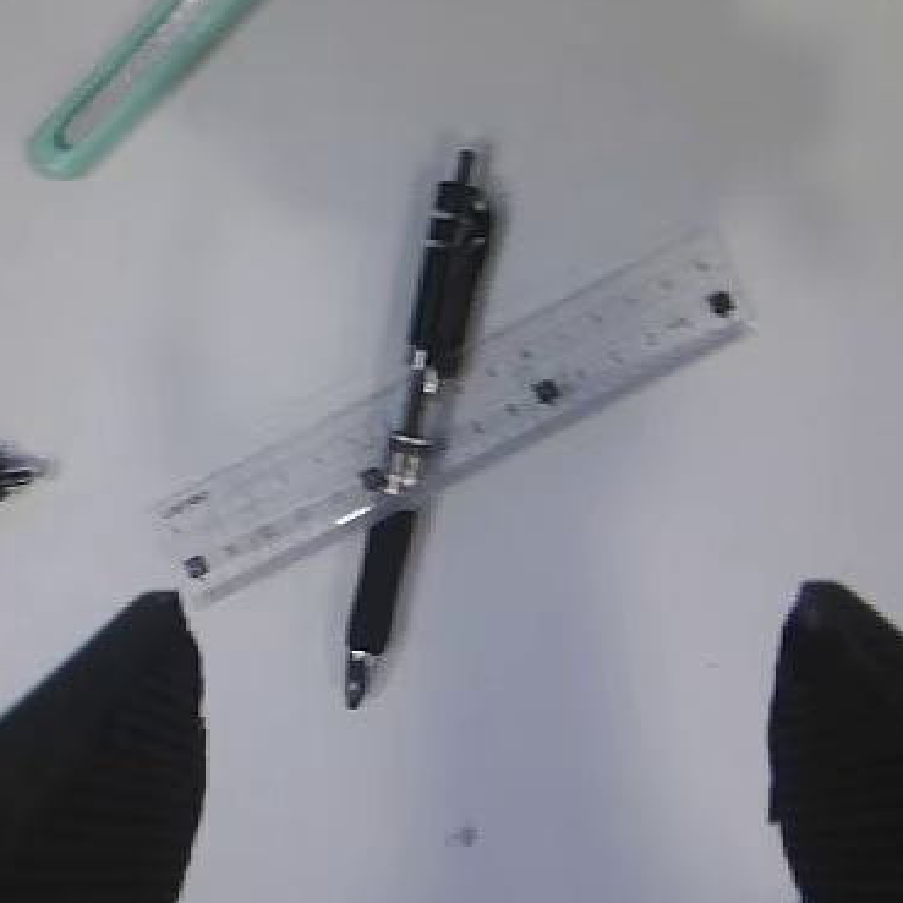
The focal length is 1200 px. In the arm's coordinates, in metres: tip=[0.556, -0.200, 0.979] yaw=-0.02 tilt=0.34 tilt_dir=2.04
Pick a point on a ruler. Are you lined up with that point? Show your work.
Ruler: pixel (671, 307)
Spot straight below the gripper: (584, 377)
Gap right in the image ≈ 0.022 m
Gap up in the image ≈ 0.018 m
Image right, in the arm's axes = (cos(yaw), sin(yaw)) = (cos(-0.02), sin(-0.02)) = (1.000, -0.020)
Image up, in the arm's axes = (-sin(yaw), cos(yaw)) = (0.020, 1.000)
Move = gap right × image right + gap up × image up = 0.022 × (1.000, -0.020) + 0.018 × (0.020, 1.000) = (0.022, 0.018) m
Target = tip + move = (0.556, -0.200) + (0.022, 0.018) = (0.578, -0.182) m
Length of the move = √(0.022² + 0.018²) = 0.028 m
Lined up (within 0.02 m)? 0.028 ≥ 0.02, so no
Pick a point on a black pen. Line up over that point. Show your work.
Black pen: pixel (461, 221)
Spot straight below the gripper: (584, 377)
Gap right in the image ≈ -0.031 m
Gap up in the image ≈ 0.039 m
Image right, in the arm's axes = (cos(yaw), sin(yaw)) = (cos(-0.02), sin(-0.02)) = (1.000, -0.020)
Image up, in the arm's axes = (-sin(yaw), cos(yaw)) = (0.020, 1.000)
Move = gap right × image right + gap up × image up = -0.031 × (1.000, -0.020) + 0.039 × (0.020, 1.000) = (-0.030, 0.040) m
Target = tip + move = (0.556, -0.200) + (-0.030, 0.040) = (0.526, -0.160) m
Length of the move = √((-0.030)² + 0.040²) = 0.050 m
Lined up to begin with (within 0.02 m)? 0.050 ≥ 0.02, so no
